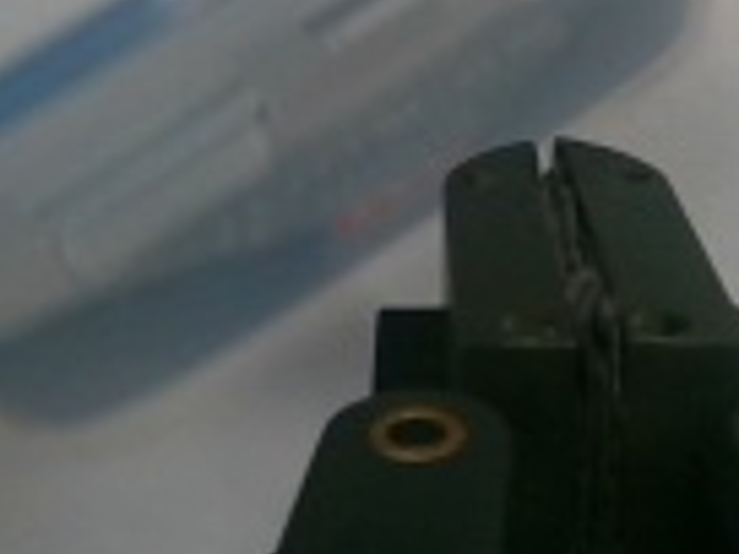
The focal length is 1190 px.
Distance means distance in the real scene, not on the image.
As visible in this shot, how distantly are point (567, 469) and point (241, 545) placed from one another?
0.070m

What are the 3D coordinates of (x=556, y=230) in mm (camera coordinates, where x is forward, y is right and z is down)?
(94, 15, -4)

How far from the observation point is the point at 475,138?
15.8cm

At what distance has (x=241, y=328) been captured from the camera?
0.152 m

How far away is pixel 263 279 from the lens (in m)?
0.155

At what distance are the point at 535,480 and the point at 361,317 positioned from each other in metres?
0.071

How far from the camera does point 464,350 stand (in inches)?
3.16

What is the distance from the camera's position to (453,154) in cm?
15.7

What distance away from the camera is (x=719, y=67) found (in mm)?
155

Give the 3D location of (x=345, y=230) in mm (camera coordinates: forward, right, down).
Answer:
(155, -3, -6)

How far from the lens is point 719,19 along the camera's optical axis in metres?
0.158

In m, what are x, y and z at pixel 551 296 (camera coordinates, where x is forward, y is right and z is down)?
(0.085, 0.013, 0.001)

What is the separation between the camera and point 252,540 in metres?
0.142

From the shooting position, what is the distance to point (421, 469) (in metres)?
0.070
